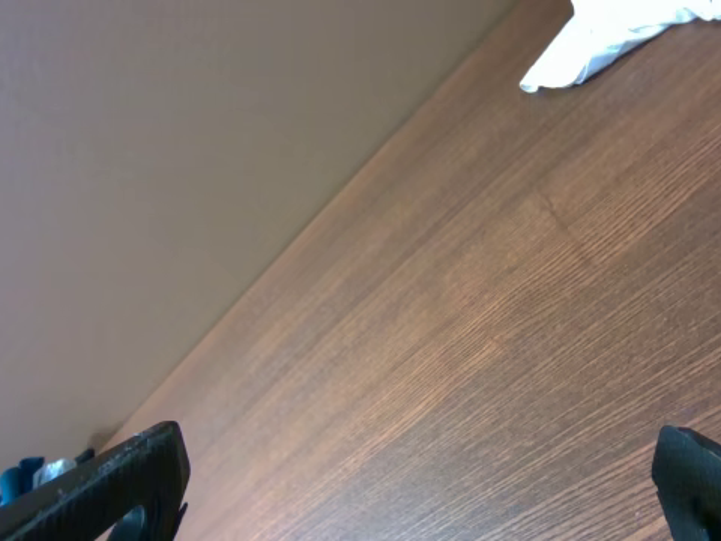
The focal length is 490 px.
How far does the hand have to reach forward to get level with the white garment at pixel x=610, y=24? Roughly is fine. about 35 centimetres
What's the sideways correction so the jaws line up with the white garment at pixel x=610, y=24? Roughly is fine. right 14 centimetres
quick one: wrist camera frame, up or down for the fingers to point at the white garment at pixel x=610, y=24 up
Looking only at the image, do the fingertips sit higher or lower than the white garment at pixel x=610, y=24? lower
